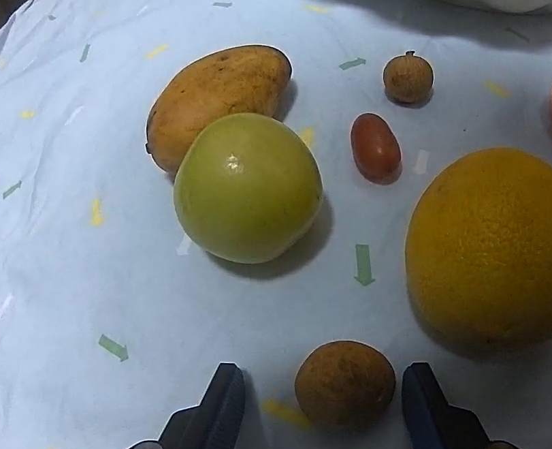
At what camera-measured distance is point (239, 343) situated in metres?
0.132

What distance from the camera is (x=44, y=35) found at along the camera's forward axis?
28.9cm

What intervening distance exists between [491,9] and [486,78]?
6.3cm

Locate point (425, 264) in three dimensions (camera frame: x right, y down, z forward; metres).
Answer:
(0.037, 0.010, 0.098)

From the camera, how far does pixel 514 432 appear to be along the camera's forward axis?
0.326ft

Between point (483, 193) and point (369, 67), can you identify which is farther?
point (369, 67)

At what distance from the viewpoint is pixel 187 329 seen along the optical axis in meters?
0.138

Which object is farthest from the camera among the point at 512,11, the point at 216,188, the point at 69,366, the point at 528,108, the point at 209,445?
the point at 512,11

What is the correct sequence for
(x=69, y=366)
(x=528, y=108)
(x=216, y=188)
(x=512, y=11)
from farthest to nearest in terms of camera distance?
(x=512, y=11)
(x=528, y=108)
(x=69, y=366)
(x=216, y=188)

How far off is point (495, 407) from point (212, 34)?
23.6 cm

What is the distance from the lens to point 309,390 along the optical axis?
10.2 cm

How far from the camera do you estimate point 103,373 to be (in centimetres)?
13.5

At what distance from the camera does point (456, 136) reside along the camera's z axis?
0.531 feet

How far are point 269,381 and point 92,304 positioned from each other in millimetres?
77

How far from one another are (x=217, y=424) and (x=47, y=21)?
37.1 centimetres

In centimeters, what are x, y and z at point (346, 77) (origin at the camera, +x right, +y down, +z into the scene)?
(3.2, -7.2, 19.2)

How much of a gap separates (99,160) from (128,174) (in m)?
0.023

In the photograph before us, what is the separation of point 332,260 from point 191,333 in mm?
54

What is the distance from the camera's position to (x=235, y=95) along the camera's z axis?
15.4cm

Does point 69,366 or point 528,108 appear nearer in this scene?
point 69,366

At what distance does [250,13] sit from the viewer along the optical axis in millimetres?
239

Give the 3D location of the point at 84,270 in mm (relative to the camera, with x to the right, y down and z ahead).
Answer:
(-79, 17, 160)

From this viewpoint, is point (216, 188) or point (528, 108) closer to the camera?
point (216, 188)
